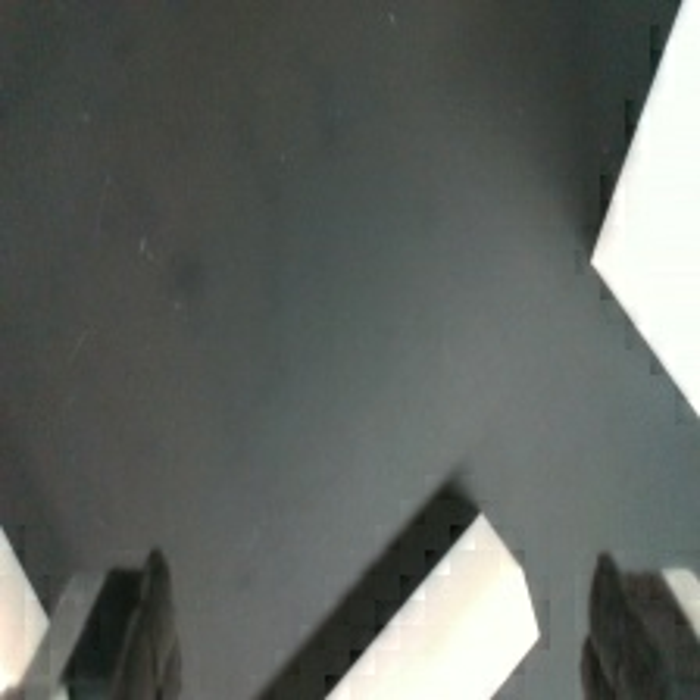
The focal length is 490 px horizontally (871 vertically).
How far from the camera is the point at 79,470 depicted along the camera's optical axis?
0.17m

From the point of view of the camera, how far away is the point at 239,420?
184 mm

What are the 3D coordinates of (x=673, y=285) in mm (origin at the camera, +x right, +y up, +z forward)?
(125, 13, 195)

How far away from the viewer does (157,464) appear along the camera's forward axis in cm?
17.8

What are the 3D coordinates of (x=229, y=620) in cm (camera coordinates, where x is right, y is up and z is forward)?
(-4.9, -6.1, 19.3)

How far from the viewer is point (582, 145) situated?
21.2cm

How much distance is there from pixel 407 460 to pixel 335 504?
0.105 feet

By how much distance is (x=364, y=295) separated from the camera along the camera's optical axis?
192 millimetres

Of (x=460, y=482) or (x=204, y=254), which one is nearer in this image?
(x=204, y=254)

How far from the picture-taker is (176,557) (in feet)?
0.60

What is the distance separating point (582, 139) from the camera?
211mm

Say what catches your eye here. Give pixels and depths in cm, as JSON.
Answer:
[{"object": "shell", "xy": [476, 610], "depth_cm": 19.5}]

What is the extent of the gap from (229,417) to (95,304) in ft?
0.16

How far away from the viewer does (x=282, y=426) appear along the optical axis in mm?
189

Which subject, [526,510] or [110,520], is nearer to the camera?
[110,520]

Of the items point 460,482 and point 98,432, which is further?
point 460,482

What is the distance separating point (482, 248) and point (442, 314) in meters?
0.02

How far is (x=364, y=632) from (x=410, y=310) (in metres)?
0.08
